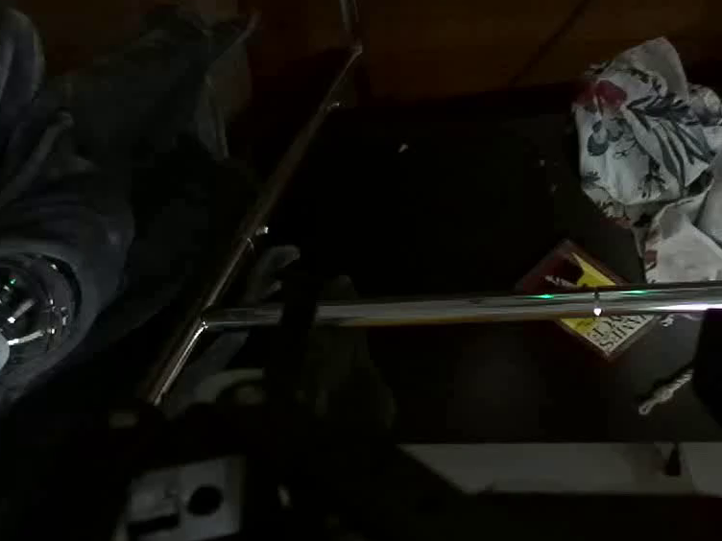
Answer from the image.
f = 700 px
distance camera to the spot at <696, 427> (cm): 102.9
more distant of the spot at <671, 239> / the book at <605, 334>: book at <605, 334>
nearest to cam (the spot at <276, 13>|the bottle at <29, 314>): bottle at <29, 314>
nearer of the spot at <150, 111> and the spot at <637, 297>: spot at <637, 297>
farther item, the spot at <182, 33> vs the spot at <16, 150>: spot at <182, 33>
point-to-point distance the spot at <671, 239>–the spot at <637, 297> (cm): 39.6
